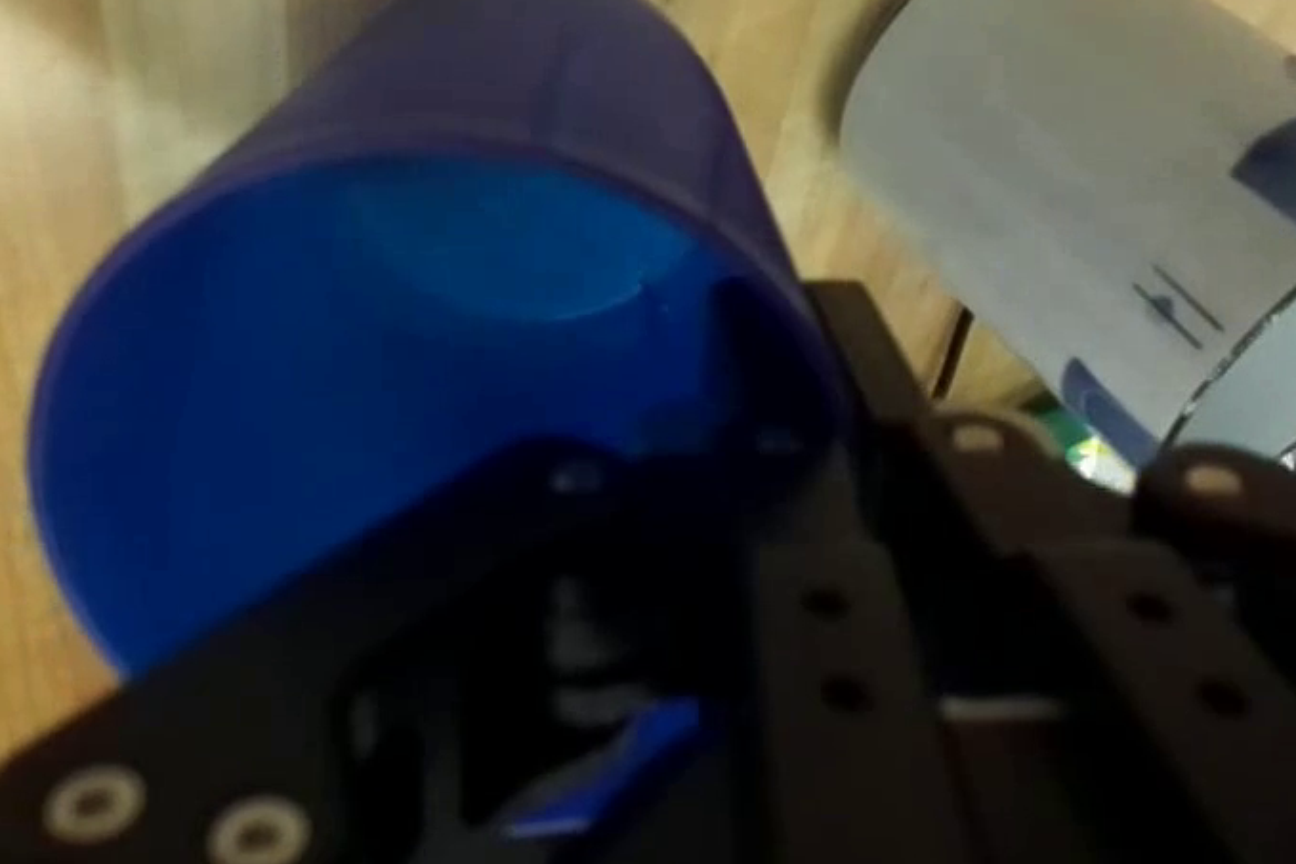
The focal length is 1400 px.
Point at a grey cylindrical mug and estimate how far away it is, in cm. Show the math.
Location: (1088, 157)
Endpoints: (1033, 369), (1255, 32)
Size in pixels = √((1255 − 1033)² + (369 − 32)²) = 404 px
Physical size ≈ 6.9 cm
Distance = focal length × physical size ÷ size in pixels = 1400 × 6.9 ÷ 404 = 23.9 cm
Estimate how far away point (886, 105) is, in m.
0.265
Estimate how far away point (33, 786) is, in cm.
8.3
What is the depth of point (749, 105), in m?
0.271
